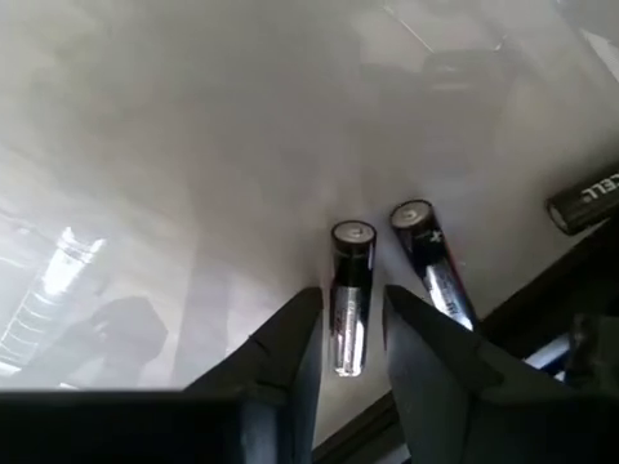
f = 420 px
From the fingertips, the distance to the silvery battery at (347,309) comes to 0.3 cm.
